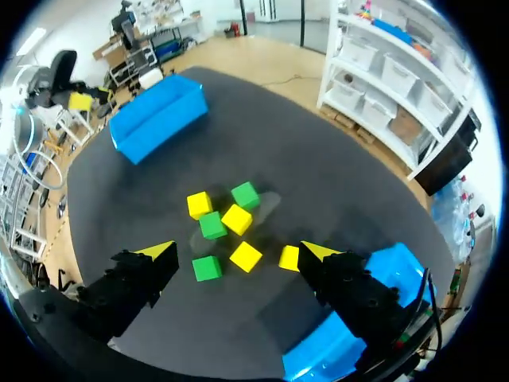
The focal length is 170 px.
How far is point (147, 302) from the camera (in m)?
0.054
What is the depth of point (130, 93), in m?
2.021
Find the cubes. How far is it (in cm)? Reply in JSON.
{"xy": [237, 219], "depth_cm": 22.2}
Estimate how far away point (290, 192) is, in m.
0.262
